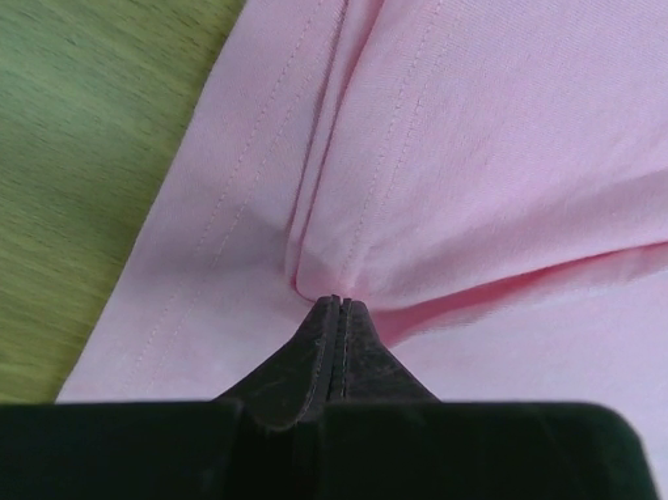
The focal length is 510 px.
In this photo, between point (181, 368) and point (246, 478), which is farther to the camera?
point (181, 368)

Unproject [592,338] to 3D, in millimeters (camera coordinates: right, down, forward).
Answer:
(104, 36, 199)

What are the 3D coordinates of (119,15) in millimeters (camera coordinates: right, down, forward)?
(-50, -55, 121)

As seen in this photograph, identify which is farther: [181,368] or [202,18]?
[181,368]

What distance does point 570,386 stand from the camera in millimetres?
213

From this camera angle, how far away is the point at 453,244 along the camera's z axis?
16.2cm

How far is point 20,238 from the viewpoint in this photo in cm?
14.1

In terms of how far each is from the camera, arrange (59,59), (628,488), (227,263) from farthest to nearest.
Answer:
1. (227,263)
2. (59,59)
3. (628,488)

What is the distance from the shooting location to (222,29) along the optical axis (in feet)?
0.416

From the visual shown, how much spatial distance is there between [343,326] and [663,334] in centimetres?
16.2

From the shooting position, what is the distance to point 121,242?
0.147 metres

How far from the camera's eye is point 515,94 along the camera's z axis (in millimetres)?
143

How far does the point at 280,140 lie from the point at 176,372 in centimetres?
8.5

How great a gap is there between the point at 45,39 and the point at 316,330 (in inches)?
3.60

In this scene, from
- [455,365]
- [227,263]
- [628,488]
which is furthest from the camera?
[455,365]

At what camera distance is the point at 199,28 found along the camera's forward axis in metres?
0.126

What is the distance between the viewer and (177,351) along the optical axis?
16.7 cm

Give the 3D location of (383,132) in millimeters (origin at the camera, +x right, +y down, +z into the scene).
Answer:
(14, -32, 141)

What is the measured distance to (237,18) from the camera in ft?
0.413

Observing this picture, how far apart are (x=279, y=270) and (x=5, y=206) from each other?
0.242ft

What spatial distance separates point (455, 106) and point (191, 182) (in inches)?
2.98

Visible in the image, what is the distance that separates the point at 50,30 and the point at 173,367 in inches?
4.01

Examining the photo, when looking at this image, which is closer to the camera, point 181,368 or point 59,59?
point 59,59
